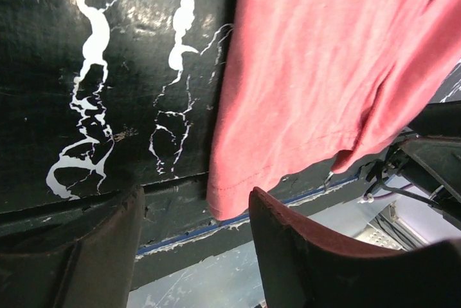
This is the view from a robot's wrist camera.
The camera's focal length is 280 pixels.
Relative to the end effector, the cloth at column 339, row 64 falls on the right.
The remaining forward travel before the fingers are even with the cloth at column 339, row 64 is 7.2 cm.
